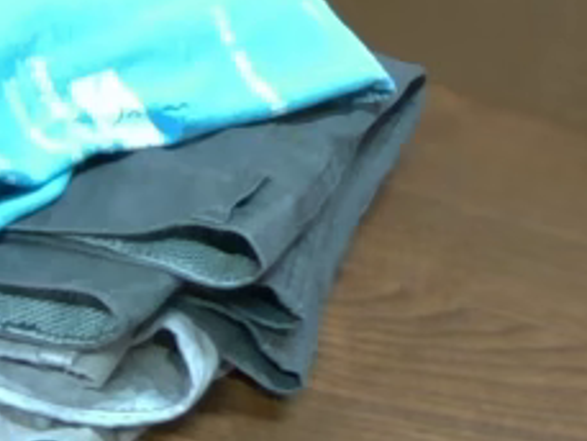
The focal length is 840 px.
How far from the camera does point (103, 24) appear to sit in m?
0.34

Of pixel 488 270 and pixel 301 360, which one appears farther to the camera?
pixel 488 270

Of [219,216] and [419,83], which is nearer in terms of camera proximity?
[219,216]

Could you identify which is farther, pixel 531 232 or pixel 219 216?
pixel 531 232

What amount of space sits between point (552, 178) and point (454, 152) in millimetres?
65

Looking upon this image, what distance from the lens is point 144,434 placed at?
314 millimetres

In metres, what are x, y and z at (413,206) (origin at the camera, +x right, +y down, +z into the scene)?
(0.068, -0.008, 0.465)

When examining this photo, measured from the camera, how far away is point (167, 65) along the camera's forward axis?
343 millimetres

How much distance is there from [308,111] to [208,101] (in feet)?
0.15

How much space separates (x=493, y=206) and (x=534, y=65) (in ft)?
0.49

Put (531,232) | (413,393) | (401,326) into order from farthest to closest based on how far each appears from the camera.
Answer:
(531,232) → (401,326) → (413,393)

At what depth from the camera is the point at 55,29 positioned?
0.33m

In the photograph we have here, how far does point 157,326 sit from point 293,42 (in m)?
0.14

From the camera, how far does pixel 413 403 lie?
33.9 centimetres

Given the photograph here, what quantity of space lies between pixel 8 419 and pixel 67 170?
83mm

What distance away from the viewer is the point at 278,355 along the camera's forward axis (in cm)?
31.0

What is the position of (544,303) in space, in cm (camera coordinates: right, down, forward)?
(12.6, 4.2, 40.5)

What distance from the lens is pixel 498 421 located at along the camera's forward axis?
1.100 feet

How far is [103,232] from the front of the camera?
291mm

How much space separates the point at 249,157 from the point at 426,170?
0.664 feet

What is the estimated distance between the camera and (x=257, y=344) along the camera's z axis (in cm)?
30.7

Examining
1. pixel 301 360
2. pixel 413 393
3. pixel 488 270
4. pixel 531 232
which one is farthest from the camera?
pixel 531 232

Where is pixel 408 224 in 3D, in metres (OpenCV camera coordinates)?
(0.063, 0.002, 0.447)
